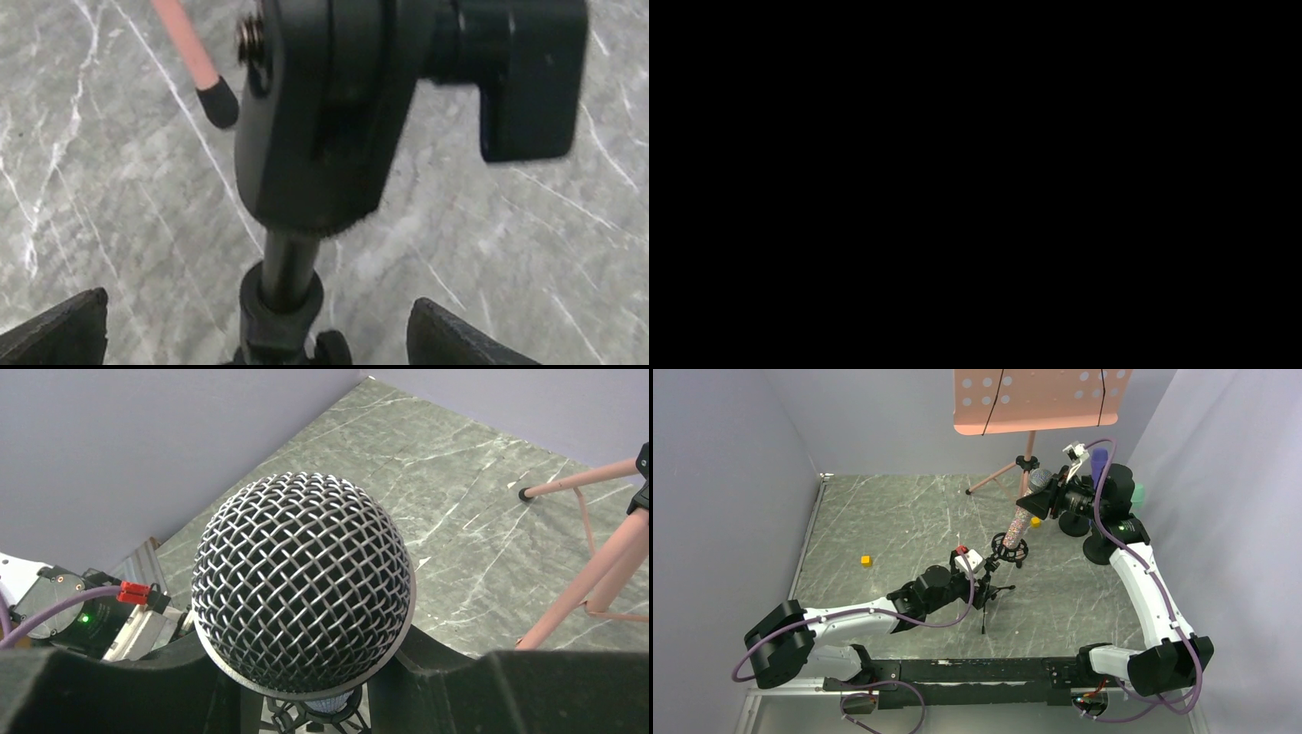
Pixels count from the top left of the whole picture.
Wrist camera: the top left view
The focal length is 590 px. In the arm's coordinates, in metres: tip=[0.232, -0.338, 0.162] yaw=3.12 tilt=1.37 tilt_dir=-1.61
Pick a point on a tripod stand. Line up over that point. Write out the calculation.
Tripod stand: pixel (324, 85)
Going straight down, the gripper lands at: (255, 307)
Offset right in the picture ≈ 0.003 m
Offset up in the picture ≈ -0.010 m, after correcting for the viewing angle (in raw pixels, the point is above the landing spot)
Picture right, in the arm's axes = (cos(yaw), sin(yaw)) = (cos(3.12), sin(3.12)) = (-1.000, 0.022)
Picture up, in the arm's axes = (-sin(yaw), cos(yaw)) = (-0.022, -1.000)
Move = offset right · picture right + offset up · picture up = 0.003 · (-1.000, 0.022) + (-0.010) · (-0.022, -1.000) = (-0.003, 0.010) m
New position = tip + move = (0.232, -0.338) + (-0.003, 0.010) = (0.229, -0.328) m
Distance to move = √((-0.003)² + 0.010²) = 0.010 m
Already lined up (within 0.02 m)? 0.010 < 0.02, so yes
